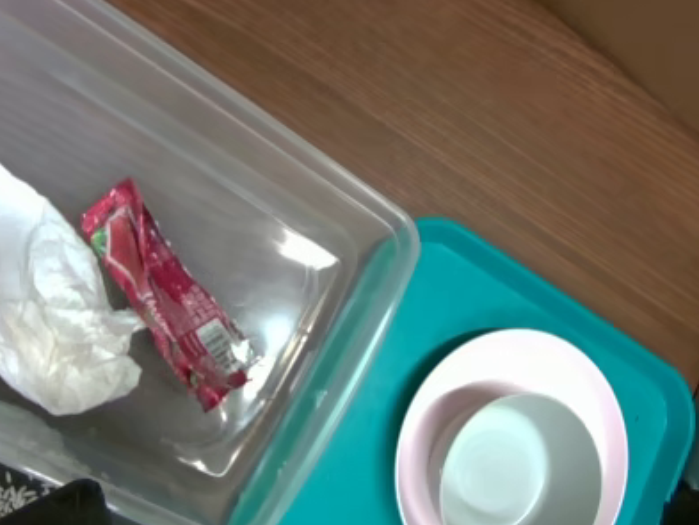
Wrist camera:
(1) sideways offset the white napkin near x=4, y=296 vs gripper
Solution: 191 mm left.
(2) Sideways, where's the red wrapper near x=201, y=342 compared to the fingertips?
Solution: 104 mm left.
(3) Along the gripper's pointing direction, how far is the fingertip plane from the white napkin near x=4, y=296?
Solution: 187 mm.
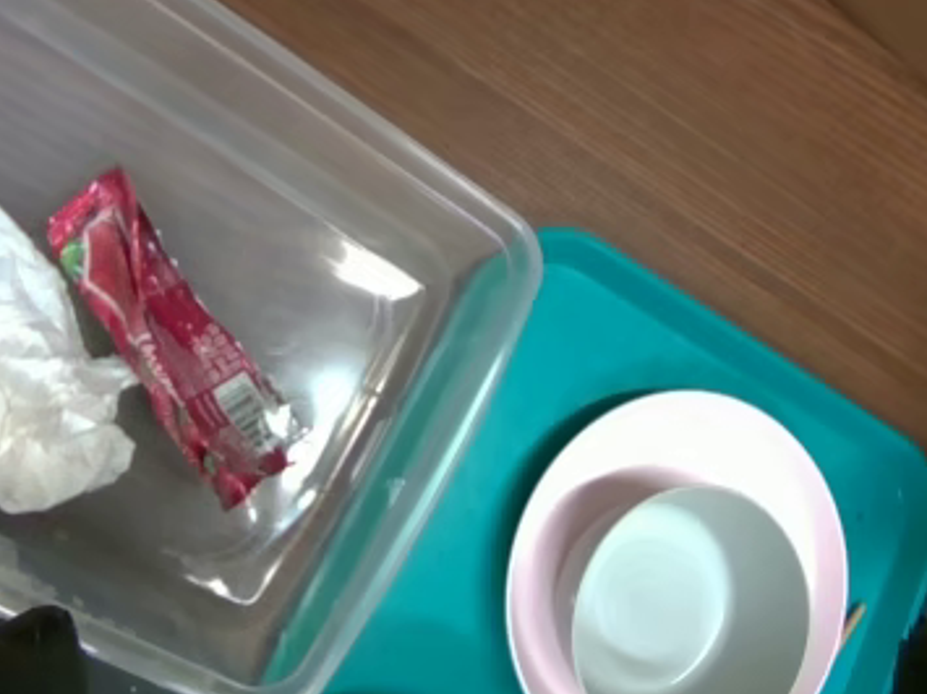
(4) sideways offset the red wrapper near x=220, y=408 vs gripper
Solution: 109 mm left.
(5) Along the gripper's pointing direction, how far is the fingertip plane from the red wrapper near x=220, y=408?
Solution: 224 mm.
